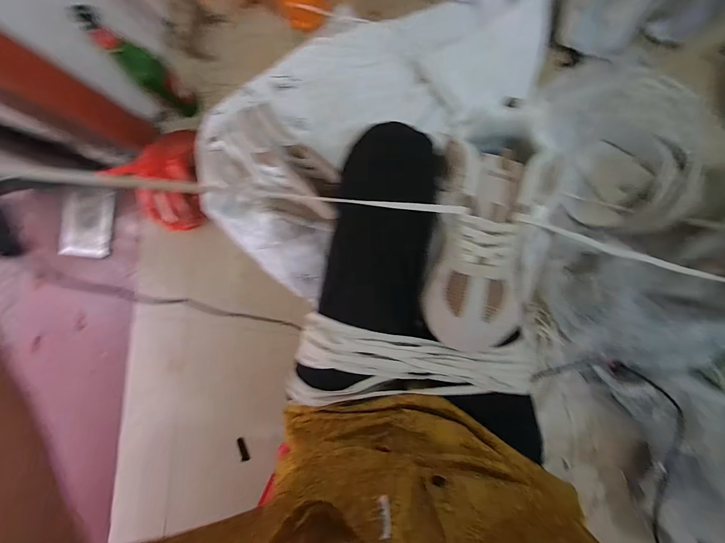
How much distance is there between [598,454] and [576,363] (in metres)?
0.20

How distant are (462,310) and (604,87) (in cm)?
64.6

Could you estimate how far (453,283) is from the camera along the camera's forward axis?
357mm

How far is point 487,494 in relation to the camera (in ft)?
0.99

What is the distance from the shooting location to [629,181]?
63.4cm

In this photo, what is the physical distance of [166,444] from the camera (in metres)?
0.80

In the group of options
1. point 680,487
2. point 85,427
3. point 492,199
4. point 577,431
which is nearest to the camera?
point 492,199

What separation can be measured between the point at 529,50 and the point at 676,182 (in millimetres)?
379

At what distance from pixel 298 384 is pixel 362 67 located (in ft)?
2.07

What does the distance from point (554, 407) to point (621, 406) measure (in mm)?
119

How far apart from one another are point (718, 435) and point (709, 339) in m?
0.17

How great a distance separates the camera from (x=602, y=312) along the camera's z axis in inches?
25.38

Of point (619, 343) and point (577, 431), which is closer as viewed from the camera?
point (619, 343)

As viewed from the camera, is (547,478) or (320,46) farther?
(320,46)

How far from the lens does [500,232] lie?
34.4 cm

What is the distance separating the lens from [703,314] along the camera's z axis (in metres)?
0.56

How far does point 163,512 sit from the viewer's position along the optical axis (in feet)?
2.50

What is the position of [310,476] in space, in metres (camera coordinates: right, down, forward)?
(-0.048, 0.189, 0.305)

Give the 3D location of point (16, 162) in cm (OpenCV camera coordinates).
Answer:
(-82.2, -25.9, 78.5)

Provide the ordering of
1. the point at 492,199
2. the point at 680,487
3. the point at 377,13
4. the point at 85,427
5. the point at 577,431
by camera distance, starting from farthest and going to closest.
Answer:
the point at 85,427 → the point at 377,13 → the point at 577,431 → the point at 680,487 → the point at 492,199

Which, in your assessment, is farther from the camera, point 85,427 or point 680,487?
point 85,427

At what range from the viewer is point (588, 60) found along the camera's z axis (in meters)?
0.69

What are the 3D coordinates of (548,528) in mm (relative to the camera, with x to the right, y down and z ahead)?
(161, 223, 287)
